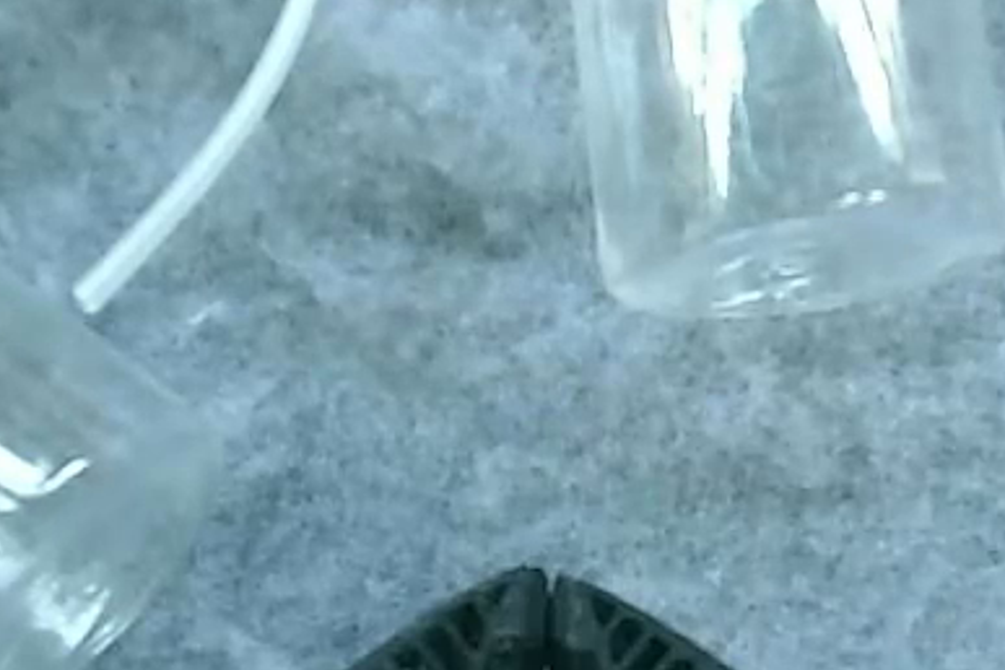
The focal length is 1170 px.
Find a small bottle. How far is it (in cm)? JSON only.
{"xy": [795, 123], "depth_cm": 14.2}
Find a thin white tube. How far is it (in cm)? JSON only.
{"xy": [144, 240], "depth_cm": 14.2}
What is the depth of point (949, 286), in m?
0.139
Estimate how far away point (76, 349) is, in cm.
14.0
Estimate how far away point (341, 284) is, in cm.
14.1
